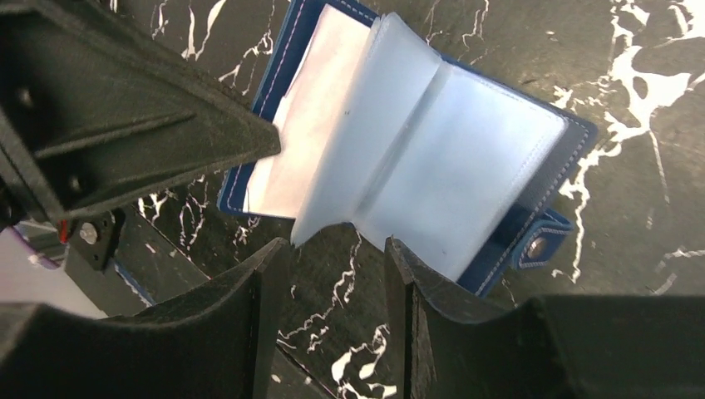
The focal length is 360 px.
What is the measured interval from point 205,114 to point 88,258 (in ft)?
0.960

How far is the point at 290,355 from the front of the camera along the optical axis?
0.253 metres

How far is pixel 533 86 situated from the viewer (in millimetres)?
163

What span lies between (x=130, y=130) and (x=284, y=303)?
15.9 centimetres

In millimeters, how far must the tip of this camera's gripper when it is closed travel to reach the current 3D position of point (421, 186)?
47

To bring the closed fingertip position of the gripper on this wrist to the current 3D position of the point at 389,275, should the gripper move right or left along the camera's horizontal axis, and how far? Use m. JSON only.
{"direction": "right", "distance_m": 0.020}

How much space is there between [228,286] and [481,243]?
10.5cm

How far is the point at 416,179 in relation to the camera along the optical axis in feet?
0.528

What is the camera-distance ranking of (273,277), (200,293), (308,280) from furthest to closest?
(308,280) → (273,277) → (200,293)

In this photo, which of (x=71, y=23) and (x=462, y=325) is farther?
(x=71, y=23)

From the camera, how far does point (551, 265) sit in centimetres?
17.2

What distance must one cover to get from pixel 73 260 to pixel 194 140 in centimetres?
32.1

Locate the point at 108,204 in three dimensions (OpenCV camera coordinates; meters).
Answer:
(-0.086, 0.001, 0.126)

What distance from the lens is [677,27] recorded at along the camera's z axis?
0.140 metres

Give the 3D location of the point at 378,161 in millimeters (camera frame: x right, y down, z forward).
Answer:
(12, -19, 163)

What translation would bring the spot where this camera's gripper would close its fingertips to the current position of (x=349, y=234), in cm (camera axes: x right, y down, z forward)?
(0.6, 0.1, 6.7)

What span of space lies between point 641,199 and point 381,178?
112mm

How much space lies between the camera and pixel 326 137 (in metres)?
0.151

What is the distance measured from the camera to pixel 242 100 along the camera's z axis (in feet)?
0.473

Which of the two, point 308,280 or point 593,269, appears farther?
point 308,280

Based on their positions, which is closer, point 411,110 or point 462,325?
point 462,325

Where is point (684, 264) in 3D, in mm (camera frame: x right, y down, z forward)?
(140, 26, 150)

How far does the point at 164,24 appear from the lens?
252 millimetres

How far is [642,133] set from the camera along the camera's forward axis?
149mm

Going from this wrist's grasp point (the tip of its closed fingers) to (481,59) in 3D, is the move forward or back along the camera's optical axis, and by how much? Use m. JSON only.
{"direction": "forward", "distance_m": 0.021}

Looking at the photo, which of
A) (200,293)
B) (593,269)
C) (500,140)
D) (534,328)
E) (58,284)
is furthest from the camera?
(58,284)

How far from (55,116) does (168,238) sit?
0.187 meters
